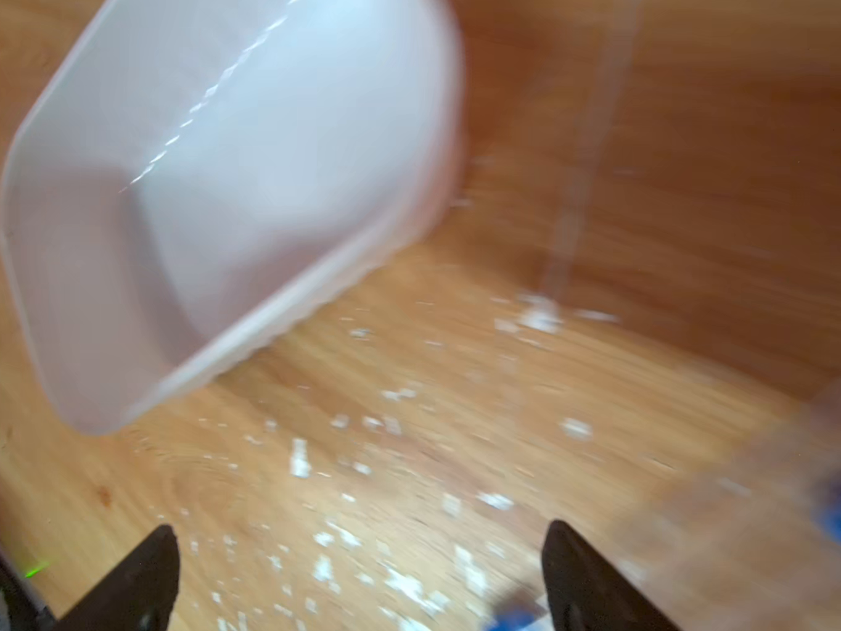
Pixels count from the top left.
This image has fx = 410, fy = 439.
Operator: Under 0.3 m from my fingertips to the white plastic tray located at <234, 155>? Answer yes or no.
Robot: Yes
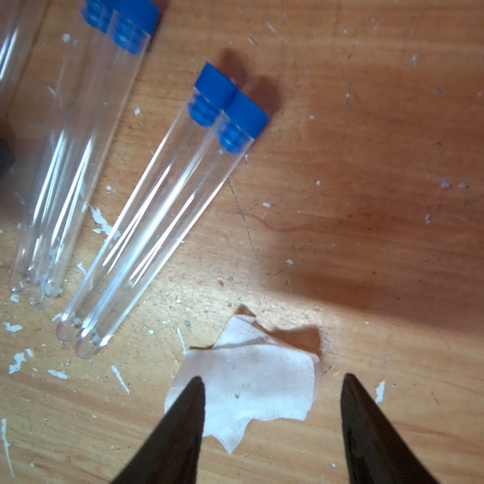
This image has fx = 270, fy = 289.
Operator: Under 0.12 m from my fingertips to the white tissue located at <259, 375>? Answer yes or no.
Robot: Yes
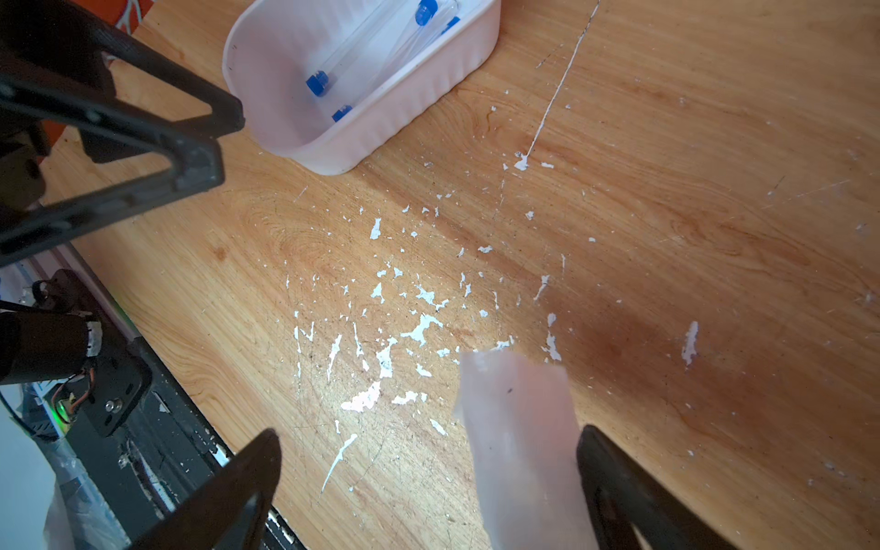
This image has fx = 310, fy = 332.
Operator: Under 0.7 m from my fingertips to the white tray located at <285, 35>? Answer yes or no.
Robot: Yes
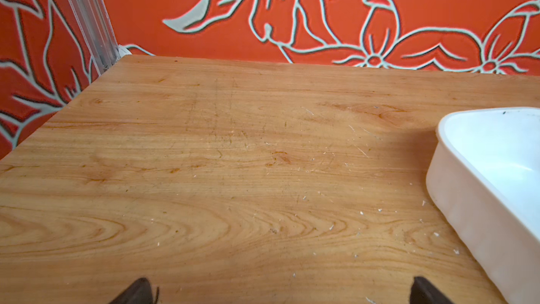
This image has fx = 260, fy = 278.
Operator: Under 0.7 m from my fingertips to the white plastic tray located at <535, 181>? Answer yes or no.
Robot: Yes
